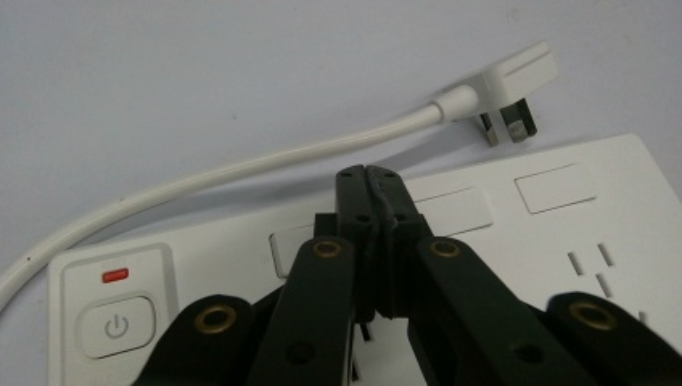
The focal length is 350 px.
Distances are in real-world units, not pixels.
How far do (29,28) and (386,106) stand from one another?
0.532 ft

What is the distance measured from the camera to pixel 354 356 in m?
0.098

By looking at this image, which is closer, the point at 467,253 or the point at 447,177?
the point at 467,253

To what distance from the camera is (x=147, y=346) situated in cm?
9.2

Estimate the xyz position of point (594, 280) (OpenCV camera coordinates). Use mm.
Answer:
(84, 29, 115)

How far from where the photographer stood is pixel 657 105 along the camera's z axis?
18.0 centimetres

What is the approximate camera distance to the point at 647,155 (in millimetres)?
136

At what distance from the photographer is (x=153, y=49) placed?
0.516 ft

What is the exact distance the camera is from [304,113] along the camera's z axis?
0.506 feet

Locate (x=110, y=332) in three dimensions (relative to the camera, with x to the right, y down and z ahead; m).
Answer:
(-0.061, 0.037, 0.091)

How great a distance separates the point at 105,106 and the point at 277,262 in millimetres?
105

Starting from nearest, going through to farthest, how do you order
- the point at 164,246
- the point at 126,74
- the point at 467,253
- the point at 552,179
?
1. the point at 467,253
2. the point at 164,246
3. the point at 552,179
4. the point at 126,74

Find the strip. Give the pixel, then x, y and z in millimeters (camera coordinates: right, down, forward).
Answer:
(497,242), at (52, 16, 115)

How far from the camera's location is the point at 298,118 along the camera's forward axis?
15.3 centimetres

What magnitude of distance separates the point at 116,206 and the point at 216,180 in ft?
0.116

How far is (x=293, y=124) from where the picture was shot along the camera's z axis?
152 mm

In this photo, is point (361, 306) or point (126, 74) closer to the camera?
point (361, 306)

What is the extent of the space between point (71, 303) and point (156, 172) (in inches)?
2.28
